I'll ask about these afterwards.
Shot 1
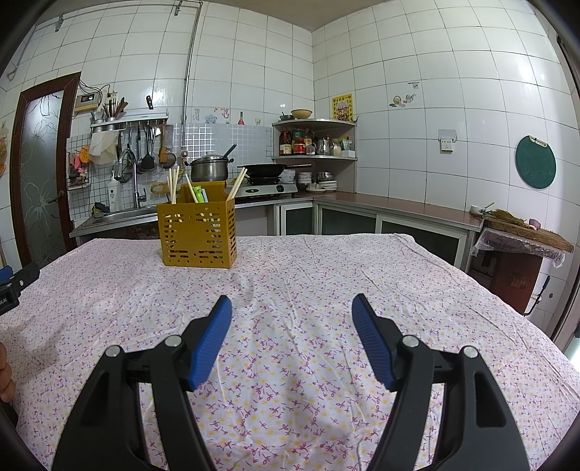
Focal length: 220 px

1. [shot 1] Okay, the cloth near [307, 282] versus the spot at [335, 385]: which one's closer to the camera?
spot at [335, 385]
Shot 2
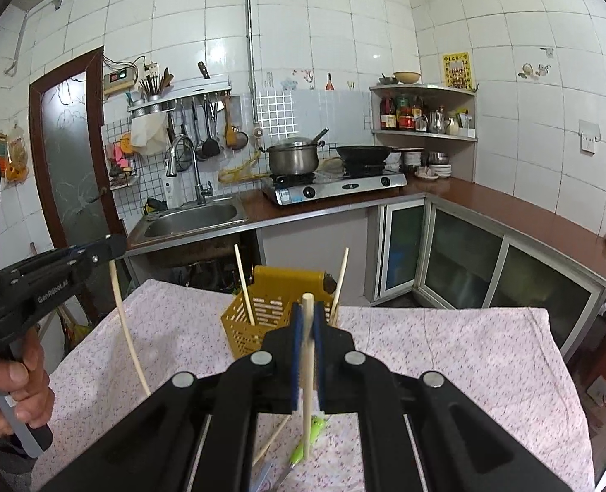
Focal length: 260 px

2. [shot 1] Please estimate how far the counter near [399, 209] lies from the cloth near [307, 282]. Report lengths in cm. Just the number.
92.2
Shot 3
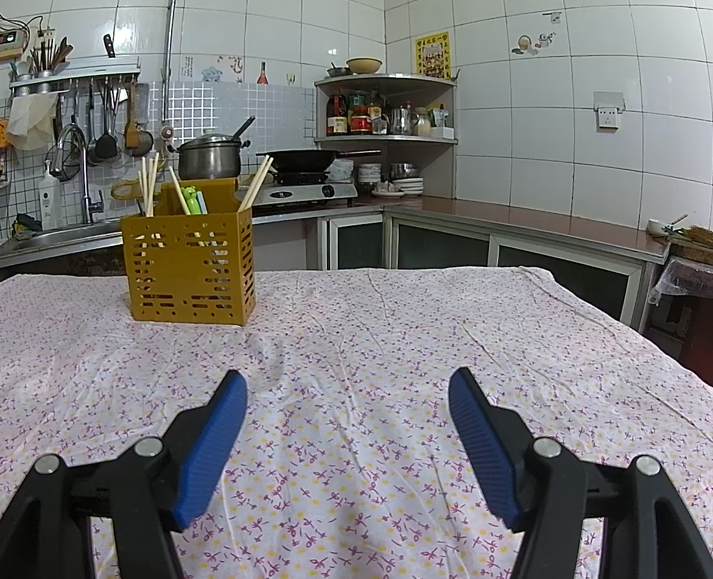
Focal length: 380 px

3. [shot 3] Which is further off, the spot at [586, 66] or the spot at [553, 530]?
spot at [586, 66]
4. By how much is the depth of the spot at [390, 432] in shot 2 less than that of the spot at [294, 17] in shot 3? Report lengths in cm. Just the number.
156.3
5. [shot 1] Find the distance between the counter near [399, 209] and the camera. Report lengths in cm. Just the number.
107.7
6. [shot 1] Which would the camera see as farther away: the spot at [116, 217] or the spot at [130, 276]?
spot at [116, 217]
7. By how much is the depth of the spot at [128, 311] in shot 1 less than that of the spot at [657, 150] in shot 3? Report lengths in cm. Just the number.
81.6
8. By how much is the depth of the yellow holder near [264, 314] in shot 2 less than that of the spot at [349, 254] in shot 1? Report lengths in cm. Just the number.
8.3
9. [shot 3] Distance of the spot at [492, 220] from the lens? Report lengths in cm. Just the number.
119.5
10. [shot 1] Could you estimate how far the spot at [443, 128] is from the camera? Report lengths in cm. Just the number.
117.5
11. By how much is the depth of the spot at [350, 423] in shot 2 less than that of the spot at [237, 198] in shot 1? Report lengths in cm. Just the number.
100.2
